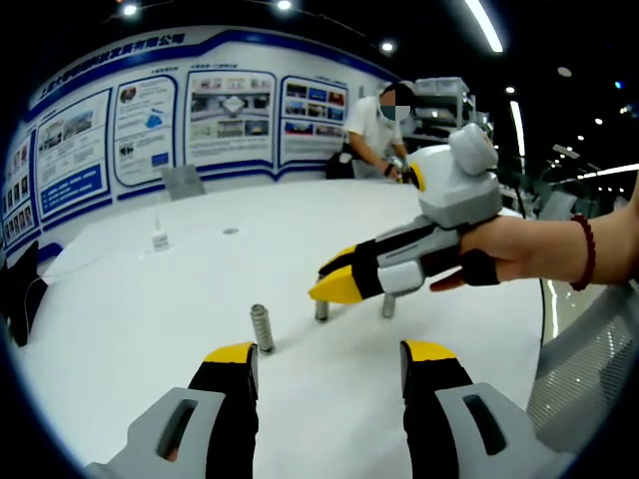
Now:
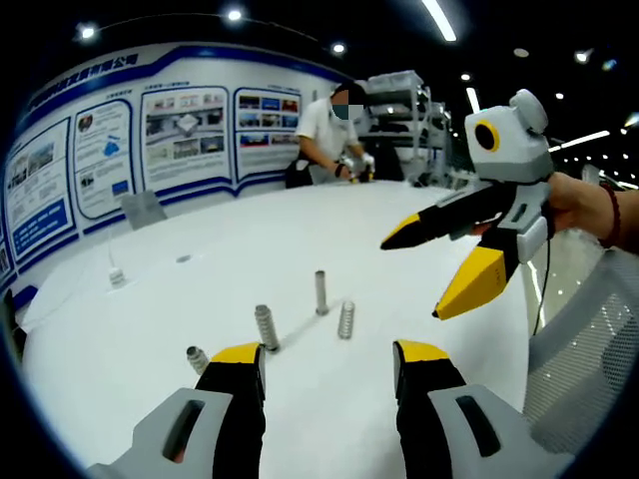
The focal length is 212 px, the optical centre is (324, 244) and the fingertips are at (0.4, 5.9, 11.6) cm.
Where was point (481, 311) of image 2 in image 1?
[498, 315]
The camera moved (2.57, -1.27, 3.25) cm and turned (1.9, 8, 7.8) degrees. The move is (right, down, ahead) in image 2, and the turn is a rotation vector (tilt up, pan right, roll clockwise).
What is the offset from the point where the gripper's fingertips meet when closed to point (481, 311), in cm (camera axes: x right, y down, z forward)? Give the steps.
Match in image 1: (498, 315)
Lens distortion: too large to triangulate
Depth ≈ 22.2 cm
Right of the camera ≈ 21.6 cm
Down from the camera ≈ 9.2 cm
From the fingertips = (right, down, depth) − fingertips = (21.6, 9.2, 22.2) − (0.4, 5.9, 11.6) = (21.2, 3.3, 10.6) cm
Would closing now pinch that exact spot? no
